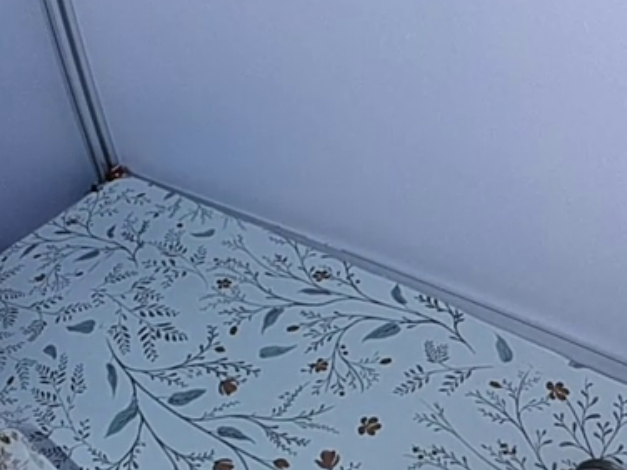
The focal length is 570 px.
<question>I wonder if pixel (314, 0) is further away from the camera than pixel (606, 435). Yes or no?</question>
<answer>Yes.</answer>
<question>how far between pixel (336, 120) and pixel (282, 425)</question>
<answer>About 10.3 inches.</answer>
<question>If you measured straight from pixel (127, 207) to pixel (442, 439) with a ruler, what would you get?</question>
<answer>About 18.6 inches.</answer>
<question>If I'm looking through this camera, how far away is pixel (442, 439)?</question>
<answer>About 14.6 inches.</answer>
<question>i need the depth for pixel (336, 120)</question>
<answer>About 19.4 inches.</answer>
